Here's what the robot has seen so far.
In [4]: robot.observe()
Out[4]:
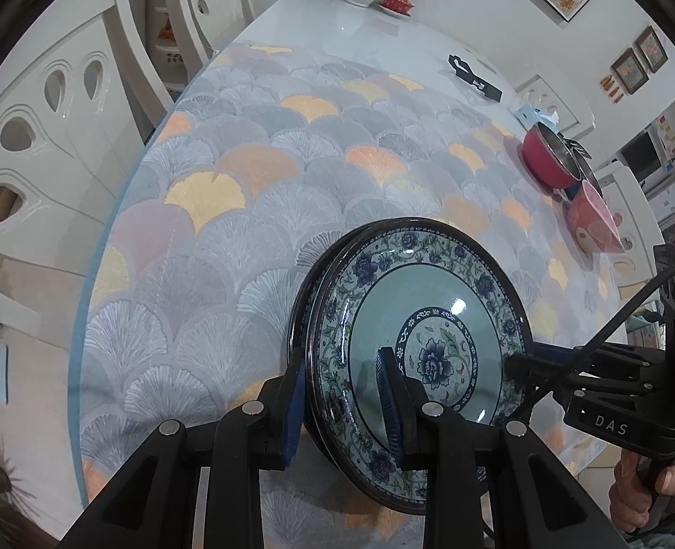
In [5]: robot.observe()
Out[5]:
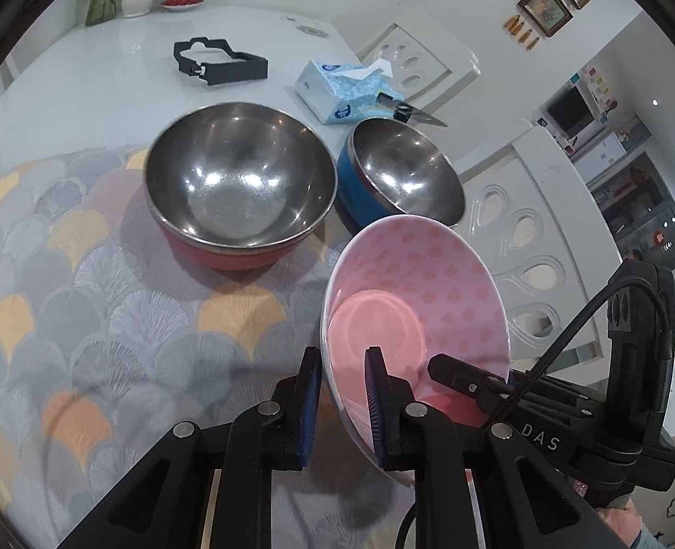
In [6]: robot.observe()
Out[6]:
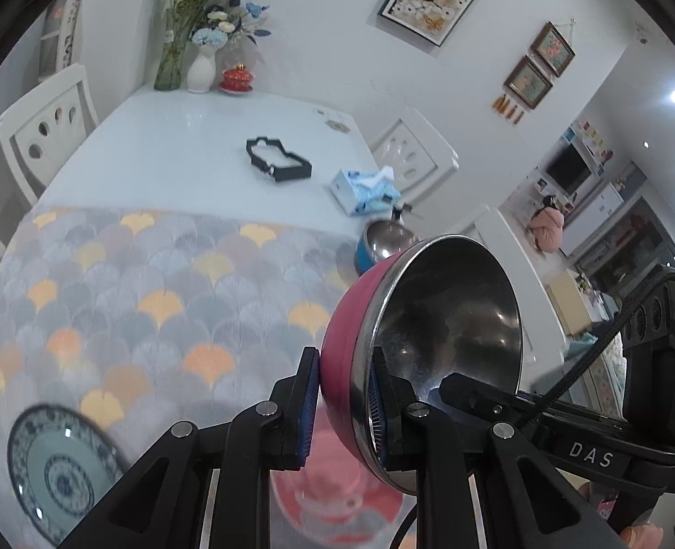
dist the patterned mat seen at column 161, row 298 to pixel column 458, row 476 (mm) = 345
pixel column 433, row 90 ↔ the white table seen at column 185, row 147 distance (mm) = 919
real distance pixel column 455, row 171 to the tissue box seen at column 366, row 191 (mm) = 271
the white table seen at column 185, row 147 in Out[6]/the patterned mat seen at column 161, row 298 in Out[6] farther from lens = white table
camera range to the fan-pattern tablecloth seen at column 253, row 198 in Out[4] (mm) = 178
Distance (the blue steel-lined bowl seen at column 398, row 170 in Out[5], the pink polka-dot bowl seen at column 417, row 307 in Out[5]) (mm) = 129
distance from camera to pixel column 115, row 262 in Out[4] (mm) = 132
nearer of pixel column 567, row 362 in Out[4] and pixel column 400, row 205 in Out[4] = pixel column 567, row 362 in Out[4]
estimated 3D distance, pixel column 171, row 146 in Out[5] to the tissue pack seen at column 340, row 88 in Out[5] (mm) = 231
